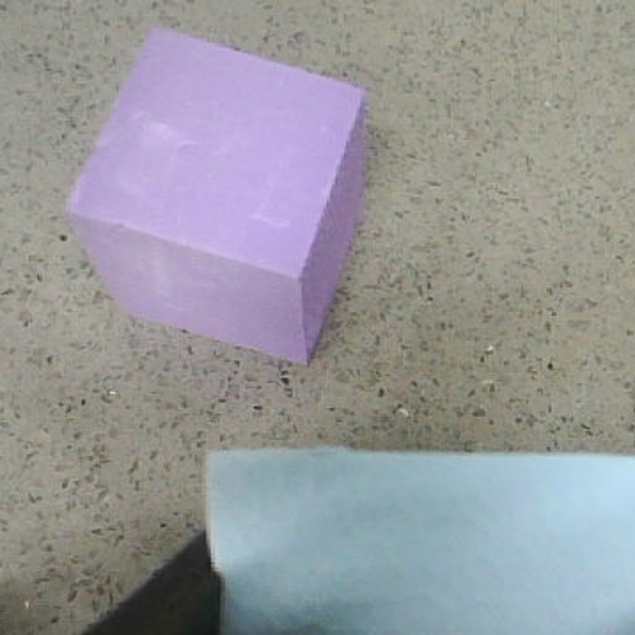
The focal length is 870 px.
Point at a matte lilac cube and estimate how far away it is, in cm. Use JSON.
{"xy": [220, 190], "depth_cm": 21.8}
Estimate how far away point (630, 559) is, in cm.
10.3
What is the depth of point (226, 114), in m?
0.225
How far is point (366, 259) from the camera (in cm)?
28.3
